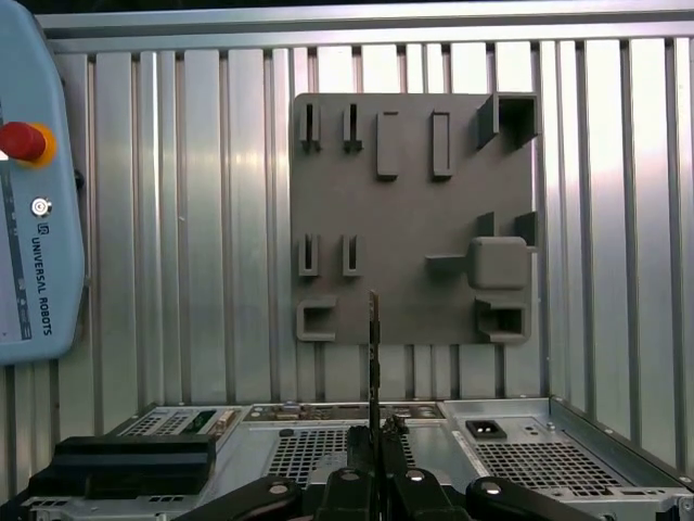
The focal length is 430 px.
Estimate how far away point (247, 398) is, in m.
0.374
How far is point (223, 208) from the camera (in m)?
0.376
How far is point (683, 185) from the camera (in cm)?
37.4
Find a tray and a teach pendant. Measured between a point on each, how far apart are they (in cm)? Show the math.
Tray: pixel (412, 207), depth ≈ 36.9 cm
Teach pendant: pixel (33, 217), depth ≈ 34.0 cm
Offset in the image plane ≈ 30.8 cm
Depth offset = 36.9 - 34.0 = 2.9 cm
Straight-line distance = sqrt(offset in the image plane^2 + depth offset^2) = sqrt(30.8^2 + 2.9^2) = 30.9 cm
